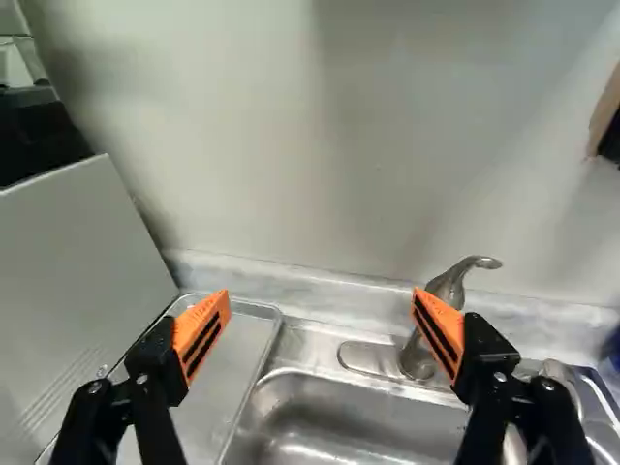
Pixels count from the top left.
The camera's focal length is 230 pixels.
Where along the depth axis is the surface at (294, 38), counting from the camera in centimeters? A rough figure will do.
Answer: 27 cm.
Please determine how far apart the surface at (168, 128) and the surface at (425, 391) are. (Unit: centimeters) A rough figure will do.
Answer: 58 cm.
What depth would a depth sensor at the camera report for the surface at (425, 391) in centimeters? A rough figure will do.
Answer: 36 cm.
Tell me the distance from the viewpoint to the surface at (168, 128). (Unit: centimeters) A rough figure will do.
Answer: 37 cm.
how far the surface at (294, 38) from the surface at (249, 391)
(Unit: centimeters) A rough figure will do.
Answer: 49 cm.
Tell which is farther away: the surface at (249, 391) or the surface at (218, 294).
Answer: The surface at (249, 391).
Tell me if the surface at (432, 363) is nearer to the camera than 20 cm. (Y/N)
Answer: N.
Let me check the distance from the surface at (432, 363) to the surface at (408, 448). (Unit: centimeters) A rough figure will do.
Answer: 23 cm.
